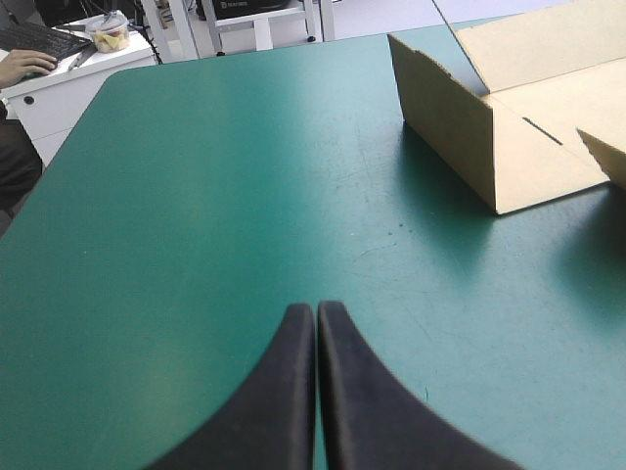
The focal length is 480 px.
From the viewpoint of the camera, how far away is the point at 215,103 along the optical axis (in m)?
0.59

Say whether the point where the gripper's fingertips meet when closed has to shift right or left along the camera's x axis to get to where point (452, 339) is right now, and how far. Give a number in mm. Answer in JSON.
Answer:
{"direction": "right", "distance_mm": 89}

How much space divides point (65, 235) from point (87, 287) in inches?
3.01

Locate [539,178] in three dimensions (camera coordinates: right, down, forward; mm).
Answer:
(196, -27, 415)

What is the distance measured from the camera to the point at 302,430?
68 mm

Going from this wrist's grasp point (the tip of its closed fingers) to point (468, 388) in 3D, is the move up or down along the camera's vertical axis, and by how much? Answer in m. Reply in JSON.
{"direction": "down", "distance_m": 0.072}

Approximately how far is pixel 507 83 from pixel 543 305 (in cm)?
30.0

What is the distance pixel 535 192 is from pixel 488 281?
4.30 inches

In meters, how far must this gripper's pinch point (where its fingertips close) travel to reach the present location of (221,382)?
0.21

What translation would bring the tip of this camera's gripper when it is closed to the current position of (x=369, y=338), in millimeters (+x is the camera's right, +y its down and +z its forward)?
(37, 52, 195)

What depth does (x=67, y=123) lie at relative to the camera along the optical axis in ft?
4.44

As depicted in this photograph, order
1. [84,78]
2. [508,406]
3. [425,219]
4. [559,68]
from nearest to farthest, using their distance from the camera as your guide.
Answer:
[508,406], [425,219], [559,68], [84,78]

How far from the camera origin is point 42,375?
0.32m

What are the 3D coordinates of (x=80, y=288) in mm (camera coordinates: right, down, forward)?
(-178, 60, 378)

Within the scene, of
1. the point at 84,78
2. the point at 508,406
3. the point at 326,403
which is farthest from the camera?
the point at 84,78

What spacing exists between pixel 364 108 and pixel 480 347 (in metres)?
0.31

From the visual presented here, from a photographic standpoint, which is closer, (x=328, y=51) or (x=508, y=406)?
(x=508, y=406)

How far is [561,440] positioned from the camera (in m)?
0.26

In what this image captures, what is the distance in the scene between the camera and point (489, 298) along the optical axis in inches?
12.99

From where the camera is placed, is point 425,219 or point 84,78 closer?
point 425,219

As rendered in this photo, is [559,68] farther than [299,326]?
Yes

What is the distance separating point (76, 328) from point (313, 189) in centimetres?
21.9

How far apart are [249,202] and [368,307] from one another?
0.16m

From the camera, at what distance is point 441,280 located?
345 millimetres

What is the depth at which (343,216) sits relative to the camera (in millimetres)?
408

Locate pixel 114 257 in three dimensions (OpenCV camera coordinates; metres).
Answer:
(-0.160, 0.038, 0.401)

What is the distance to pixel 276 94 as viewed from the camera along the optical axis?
1.925ft
